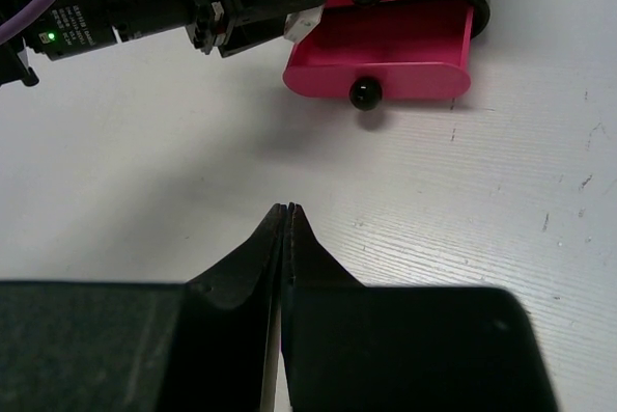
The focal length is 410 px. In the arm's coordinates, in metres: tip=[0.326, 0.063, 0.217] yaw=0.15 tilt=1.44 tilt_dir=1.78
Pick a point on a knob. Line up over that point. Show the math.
Knob: pixel (365, 94)
Where the gripper would land: (391, 318)
Offset right in the image ≈ 0.004 m
Offset up in the image ≈ 0.185 m
Image right, in the arm's axes = (cos(yaw), sin(yaw)) = (cos(0.15), sin(0.15)) = (0.989, 0.149)
Image up, in the arm's axes = (-sin(yaw), cos(yaw)) = (-0.149, 0.989)
Move = offset right × image right + offset up × image up = 0.004 × (0.989, 0.149) + 0.185 × (-0.149, 0.989) = (-0.024, 0.184) m
Target = tip + move = (0.326, 0.063) + (-0.024, 0.184) = (0.302, 0.247) m
Distance to move = √((-0.024)² + 0.184²) = 0.186 m
Already lined up (within 0.02 m)? 0.186 ≥ 0.02, so no
